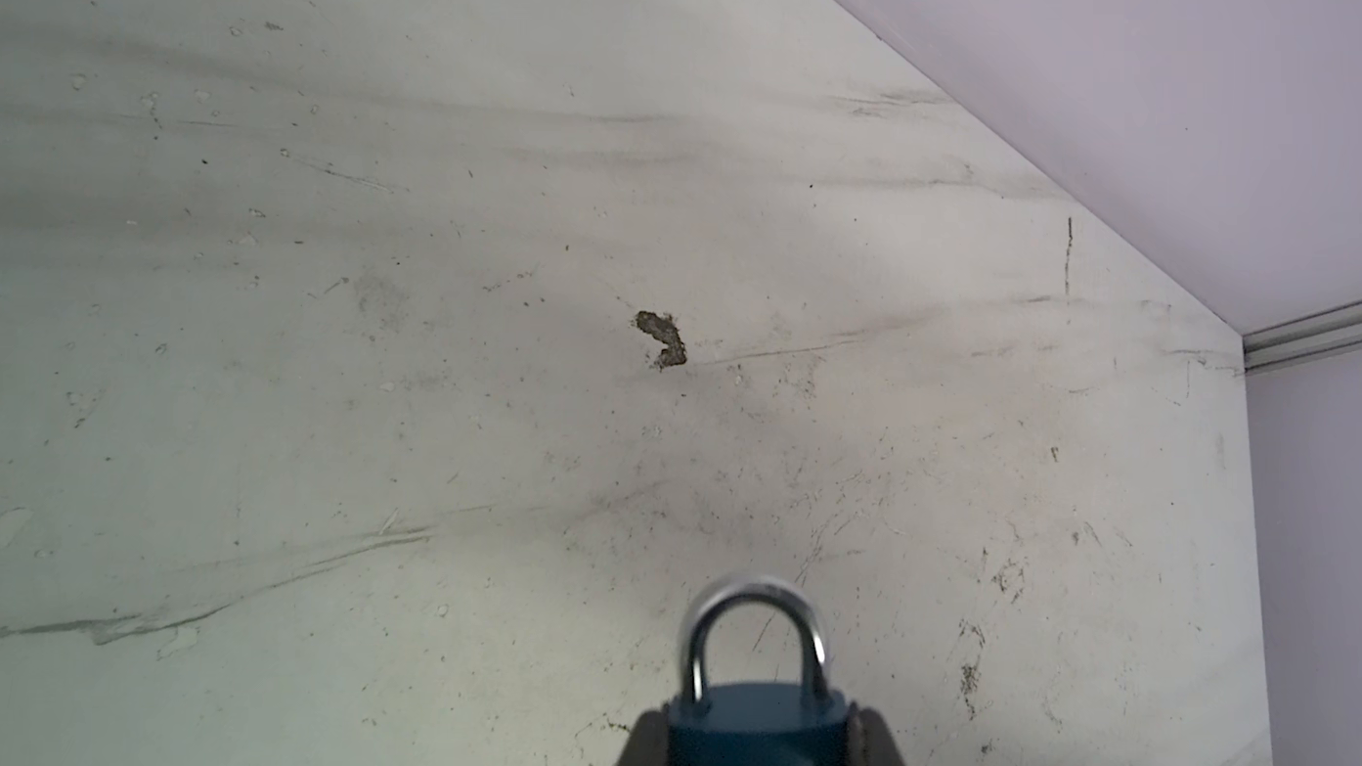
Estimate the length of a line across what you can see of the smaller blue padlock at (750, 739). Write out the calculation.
Actual size ≈ 2.2 cm
Edge pixels: (670, 739), (845, 739)
Size in the image = 845 - 670 = 175 px
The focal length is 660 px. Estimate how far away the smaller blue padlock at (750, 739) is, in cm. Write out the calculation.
Depth = focal length * actual size / size in the image = 660 * 2.2 / 175 = 8.3 cm
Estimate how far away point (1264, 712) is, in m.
0.54
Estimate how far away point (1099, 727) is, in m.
0.43
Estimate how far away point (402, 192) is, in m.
0.28
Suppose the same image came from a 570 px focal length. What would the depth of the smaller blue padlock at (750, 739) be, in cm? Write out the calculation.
Depth = focal length * actual size / size in the image = 570 * 2.2 / 175 = 7.2 cm
